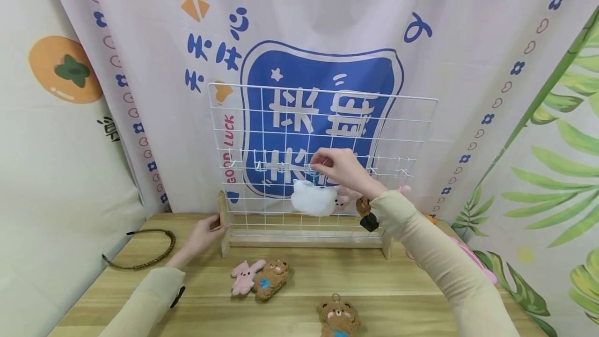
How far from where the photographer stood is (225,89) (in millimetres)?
521

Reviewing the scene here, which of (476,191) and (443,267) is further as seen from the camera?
(476,191)

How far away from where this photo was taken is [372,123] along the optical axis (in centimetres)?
60.7

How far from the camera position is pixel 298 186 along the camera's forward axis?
499mm

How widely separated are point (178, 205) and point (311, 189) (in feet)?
1.624

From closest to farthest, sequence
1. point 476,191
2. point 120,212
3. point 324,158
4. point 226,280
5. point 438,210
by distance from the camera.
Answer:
1. point 324,158
2. point 226,280
3. point 120,212
4. point 476,191
5. point 438,210

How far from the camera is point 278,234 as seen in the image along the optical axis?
640mm

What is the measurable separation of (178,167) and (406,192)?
62.7 centimetres

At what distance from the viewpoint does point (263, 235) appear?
640 mm

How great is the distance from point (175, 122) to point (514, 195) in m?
0.894

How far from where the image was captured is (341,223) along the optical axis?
0.666 m

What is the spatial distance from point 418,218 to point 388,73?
38.0 centimetres

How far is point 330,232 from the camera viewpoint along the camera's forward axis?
65.0 cm

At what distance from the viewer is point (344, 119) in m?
0.561

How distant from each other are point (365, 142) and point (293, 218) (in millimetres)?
312

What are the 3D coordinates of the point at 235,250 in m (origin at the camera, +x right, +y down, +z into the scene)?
(-0.196, 0.250, 0.621)

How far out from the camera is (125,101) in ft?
1.886

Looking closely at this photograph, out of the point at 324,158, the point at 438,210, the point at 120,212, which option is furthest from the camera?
the point at 438,210

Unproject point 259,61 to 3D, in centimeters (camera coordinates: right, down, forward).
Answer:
(-10.8, -27.2, 51.4)

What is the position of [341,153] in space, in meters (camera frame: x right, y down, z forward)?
(0.064, -0.032, 0.413)

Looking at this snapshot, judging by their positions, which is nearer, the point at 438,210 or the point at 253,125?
the point at 253,125

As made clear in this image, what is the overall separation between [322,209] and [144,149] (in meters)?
0.553

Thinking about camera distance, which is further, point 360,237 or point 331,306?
point 360,237
